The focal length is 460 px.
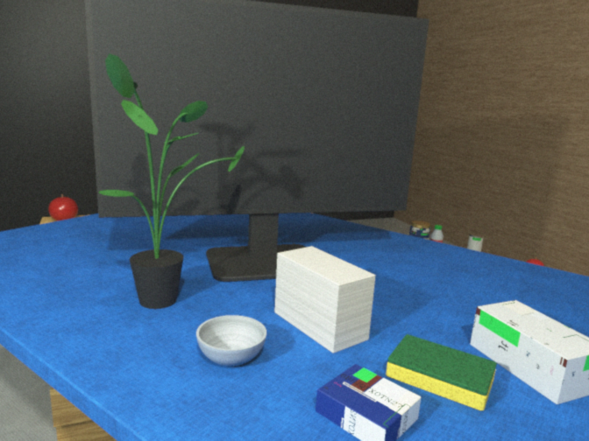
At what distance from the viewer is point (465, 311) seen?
75.9cm

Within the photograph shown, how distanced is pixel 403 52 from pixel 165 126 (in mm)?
471

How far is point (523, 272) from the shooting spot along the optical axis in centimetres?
95.3

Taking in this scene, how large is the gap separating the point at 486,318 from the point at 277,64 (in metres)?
0.542

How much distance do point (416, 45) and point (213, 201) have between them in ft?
1.617

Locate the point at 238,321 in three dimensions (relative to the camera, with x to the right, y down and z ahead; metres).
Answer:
(-0.076, 0.138, 0.622)

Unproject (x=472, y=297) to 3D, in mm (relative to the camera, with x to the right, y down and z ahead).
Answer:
(316, 136, 819)

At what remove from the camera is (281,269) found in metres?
0.687

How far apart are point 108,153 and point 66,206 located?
70.9 centimetres

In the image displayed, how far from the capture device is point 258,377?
552 mm

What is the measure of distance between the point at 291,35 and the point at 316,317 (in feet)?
1.638

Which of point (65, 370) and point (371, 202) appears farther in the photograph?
point (371, 202)

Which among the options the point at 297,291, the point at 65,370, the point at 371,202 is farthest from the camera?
the point at 371,202

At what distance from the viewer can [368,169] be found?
36.52 inches

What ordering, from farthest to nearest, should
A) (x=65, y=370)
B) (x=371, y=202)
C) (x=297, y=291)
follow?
(x=371, y=202)
(x=297, y=291)
(x=65, y=370)

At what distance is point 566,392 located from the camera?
1.760 ft

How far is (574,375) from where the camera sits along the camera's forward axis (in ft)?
1.751

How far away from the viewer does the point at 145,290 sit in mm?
694

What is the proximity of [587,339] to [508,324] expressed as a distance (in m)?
0.088

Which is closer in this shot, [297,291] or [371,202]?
[297,291]

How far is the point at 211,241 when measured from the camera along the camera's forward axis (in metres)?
1.041

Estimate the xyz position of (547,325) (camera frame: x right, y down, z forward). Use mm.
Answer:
(327, 136, 598)
